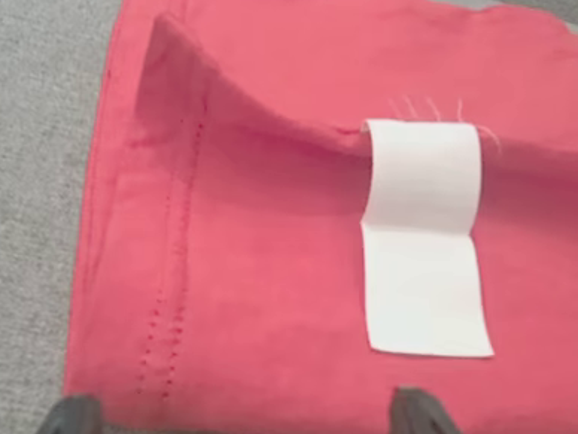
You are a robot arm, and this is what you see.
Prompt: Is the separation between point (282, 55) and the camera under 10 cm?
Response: Nope.

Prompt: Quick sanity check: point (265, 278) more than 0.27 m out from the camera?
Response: Nope.

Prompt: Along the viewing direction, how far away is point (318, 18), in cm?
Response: 26.8 cm.

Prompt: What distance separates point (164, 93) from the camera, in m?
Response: 0.166 m.

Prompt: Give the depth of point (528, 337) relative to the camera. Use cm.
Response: 15.0 cm.

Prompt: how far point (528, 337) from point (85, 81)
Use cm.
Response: 13.3 cm.

